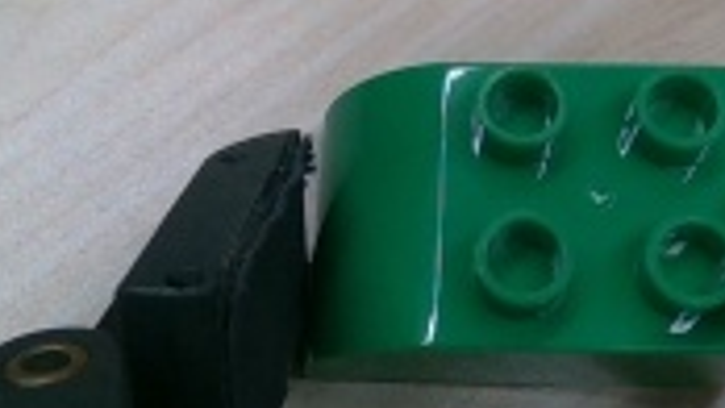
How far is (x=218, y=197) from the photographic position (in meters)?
0.08

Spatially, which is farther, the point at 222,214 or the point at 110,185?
the point at 110,185

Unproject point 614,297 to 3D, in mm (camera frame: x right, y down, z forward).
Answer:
(22, 8, 78)

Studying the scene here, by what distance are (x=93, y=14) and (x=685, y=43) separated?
0.08 m

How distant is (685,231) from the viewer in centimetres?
7.8

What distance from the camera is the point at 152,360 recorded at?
2.77 inches

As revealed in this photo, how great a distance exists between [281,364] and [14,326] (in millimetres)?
44

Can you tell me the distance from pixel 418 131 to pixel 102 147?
0.05 meters

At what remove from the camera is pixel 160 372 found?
0.07 m

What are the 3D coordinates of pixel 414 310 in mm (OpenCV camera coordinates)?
(5, 9, 79)

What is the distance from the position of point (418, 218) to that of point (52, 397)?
33mm

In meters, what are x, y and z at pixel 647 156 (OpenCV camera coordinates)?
(0.027, -0.004, 0.082)

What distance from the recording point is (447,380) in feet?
0.34

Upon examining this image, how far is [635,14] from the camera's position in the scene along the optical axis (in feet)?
0.41

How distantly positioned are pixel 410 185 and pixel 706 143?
27 mm

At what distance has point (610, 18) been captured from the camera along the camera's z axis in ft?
0.41

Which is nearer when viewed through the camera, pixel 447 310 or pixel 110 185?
pixel 447 310

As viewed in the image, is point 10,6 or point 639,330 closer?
point 639,330

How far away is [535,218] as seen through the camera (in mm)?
77

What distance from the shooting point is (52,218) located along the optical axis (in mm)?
116
